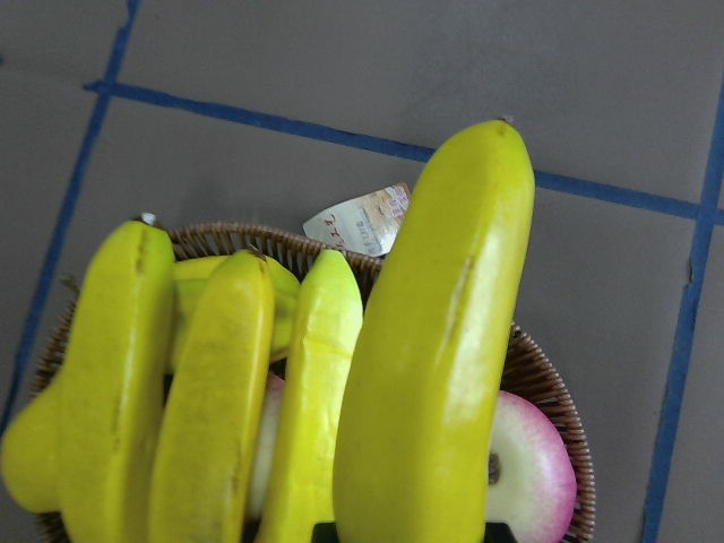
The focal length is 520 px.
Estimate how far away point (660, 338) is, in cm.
31.0
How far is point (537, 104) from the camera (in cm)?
33.5
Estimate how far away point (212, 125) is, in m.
0.35
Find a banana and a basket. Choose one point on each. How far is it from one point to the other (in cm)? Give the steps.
Banana: at (423, 384), depth ~ 12.2 cm
Basket: at (532, 378), depth ~ 27.8 cm
Offset across the image ~ 8.2 cm
Depth offset = 27.8 - 12.2 = 15.6 cm
Distance = sqrt(offset across the image**2 + depth offset**2) = sqrt(8.2**2 + 15.6**2) = 17.6 cm
